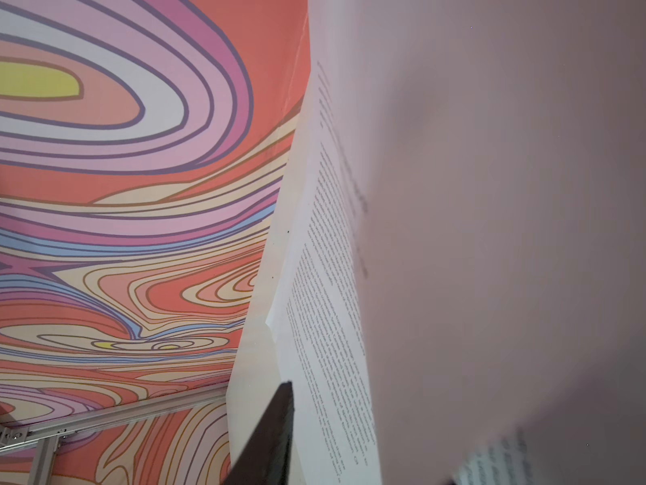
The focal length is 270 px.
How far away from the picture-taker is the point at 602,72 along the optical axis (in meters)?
0.06

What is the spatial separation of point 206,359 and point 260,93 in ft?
1.95

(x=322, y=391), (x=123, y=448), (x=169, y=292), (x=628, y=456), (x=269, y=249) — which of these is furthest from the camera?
(x=123, y=448)

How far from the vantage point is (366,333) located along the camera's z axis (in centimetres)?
15.7

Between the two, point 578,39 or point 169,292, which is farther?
point 169,292

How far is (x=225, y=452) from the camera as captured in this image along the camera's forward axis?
718mm

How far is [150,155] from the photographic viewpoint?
0.940 feet

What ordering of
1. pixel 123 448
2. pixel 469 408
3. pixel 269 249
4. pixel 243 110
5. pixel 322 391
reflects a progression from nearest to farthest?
pixel 469 408
pixel 322 391
pixel 243 110
pixel 269 249
pixel 123 448

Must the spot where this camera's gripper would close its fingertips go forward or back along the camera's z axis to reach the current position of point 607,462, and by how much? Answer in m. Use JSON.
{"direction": "back", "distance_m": 0.031}

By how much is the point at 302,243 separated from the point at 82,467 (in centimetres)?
80.4

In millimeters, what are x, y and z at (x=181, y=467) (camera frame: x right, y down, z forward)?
(-346, 515, 677)

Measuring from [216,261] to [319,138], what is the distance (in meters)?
0.28

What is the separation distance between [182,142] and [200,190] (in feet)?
0.20

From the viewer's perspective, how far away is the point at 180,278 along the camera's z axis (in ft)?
1.42

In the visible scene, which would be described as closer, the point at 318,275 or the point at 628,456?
the point at 628,456

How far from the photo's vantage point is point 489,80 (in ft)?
0.29

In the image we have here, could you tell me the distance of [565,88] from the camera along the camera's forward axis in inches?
2.81

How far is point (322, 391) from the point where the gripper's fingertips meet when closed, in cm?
12.9

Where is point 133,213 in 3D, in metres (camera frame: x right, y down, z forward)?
(-0.226, -0.033, 0.331)

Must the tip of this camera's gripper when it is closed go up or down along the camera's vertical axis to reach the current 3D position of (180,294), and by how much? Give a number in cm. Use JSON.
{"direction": "down", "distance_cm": 3.0}

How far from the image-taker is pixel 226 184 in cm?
33.4

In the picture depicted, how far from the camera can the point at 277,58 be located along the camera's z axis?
9.83 inches

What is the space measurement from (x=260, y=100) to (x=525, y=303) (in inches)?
10.80

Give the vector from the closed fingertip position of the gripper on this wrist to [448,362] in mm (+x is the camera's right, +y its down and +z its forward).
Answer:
(47, -6, 11)

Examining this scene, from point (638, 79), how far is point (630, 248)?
36 mm

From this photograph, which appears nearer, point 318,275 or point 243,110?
point 318,275

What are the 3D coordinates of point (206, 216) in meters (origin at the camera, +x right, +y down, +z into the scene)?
(-0.152, -0.032, 0.361)
